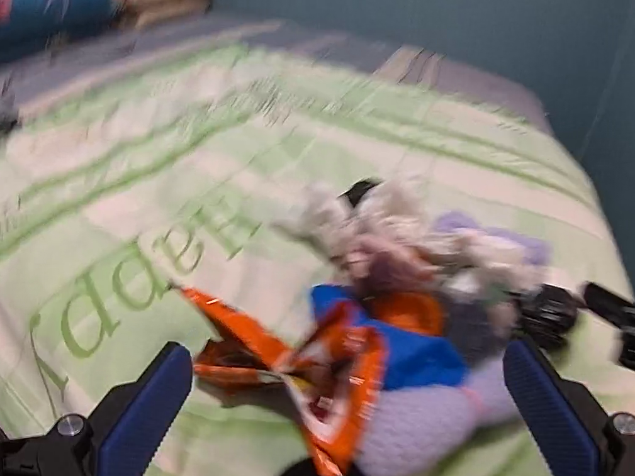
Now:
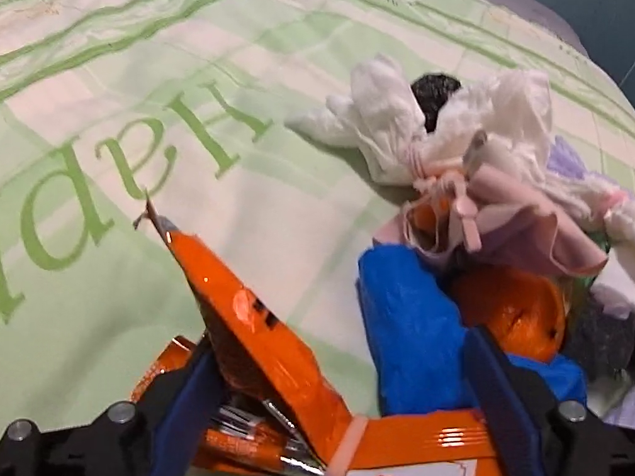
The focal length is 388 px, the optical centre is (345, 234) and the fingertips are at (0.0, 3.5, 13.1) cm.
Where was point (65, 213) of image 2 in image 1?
[140, 280]
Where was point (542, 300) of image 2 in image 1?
[417, 304]
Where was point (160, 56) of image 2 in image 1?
[182, 181]
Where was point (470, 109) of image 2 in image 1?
[375, 202]
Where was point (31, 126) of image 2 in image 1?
[103, 227]
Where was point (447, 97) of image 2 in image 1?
[363, 197]
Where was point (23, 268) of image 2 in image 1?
[118, 308]
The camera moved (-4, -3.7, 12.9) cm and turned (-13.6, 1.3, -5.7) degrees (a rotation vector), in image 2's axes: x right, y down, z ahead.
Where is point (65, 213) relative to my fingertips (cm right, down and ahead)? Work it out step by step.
Match in image 1: (140, 280)
Lens distortion: too large to triangulate
Estimated depth ~ 14.9 cm
Right of the camera ~ -13.3 cm
Down from the camera ~ -1.0 cm
Offset = (right, down, depth) - fingertips = (-13.3, -1.0, 14.9) - (0.0, 3.5, 13.1) = (-13.3, -4.5, 1.8) cm
Would the fingertips close on that exact spot? no
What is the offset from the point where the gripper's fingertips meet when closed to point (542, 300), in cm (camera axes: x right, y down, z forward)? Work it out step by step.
Match in image 1: (417, 304)
Lens distortion: too large to triangulate
Estimated depth ~ 14.0 cm
Right of the camera ~ 7.9 cm
Down from the camera ~ 2.7 cm
Offset = (right, down, depth) - fingertips = (7.9, 2.7, 14.0) - (0.0, 3.5, 13.1) = (7.9, -0.8, 0.9) cm
Would the fingertips close on that exact spot? no
